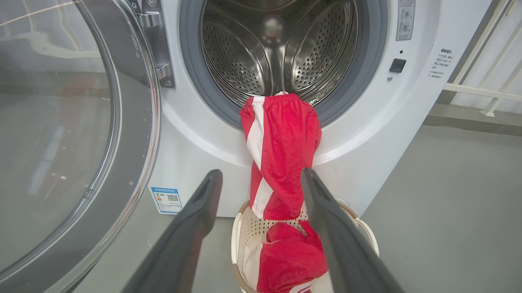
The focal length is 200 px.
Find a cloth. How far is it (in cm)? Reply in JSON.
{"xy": [282, 126], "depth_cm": 38.3}
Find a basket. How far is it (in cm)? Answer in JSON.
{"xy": [251, 227], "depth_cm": 52.1}
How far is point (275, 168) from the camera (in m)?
0.386
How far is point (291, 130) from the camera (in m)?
0.381
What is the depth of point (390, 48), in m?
0.324
